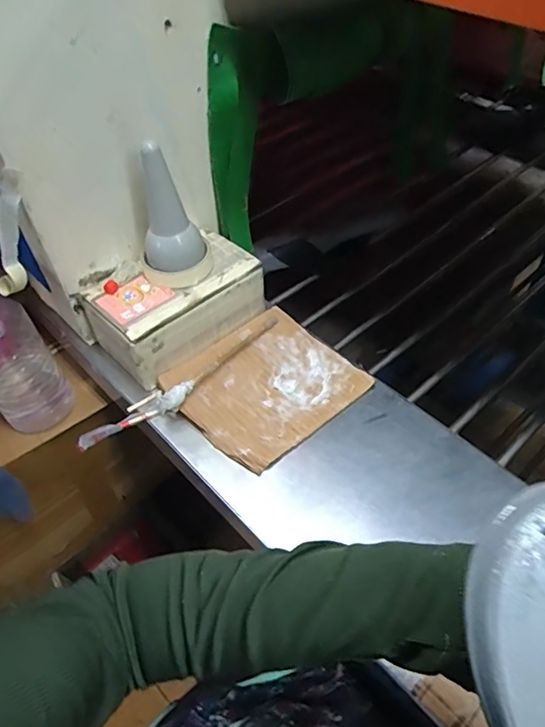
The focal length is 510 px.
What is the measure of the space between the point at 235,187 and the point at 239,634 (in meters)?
0.583

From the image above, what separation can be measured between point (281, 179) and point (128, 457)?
548mm

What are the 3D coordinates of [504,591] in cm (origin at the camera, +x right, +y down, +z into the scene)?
(8.6, 8.4, 18.4)

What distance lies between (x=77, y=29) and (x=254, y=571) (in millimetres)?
487

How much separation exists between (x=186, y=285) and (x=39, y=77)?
0.238 meters

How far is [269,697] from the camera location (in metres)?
0.444

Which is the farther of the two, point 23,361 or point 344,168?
point 344,168

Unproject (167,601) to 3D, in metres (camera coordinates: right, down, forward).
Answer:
(-0.067, 0.150, 0.316)

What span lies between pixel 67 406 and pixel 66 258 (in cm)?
22.0

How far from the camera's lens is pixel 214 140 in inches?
25.19

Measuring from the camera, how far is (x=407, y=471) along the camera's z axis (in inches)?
20.92

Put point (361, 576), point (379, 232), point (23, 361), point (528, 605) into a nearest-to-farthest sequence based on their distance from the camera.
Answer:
point (528, 605) < point (361, 576) < point (23, 361) < point (379, 232)

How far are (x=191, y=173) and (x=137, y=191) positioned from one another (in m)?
0.089

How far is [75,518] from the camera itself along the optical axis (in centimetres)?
81.9

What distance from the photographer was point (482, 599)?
0.610 feet

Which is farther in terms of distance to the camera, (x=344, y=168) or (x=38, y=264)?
(x=344, y=168)

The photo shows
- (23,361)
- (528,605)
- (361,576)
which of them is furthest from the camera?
(23,361)

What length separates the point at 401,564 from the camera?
27.3 cm

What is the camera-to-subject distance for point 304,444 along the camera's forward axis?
553 millimetres

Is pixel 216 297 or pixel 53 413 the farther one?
pixel 53 413

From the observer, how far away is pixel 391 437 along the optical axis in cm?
56.0

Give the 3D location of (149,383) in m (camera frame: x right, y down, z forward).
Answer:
(-0.145, 0.024, 0.602)

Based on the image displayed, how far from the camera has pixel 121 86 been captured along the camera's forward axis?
529 millimetres
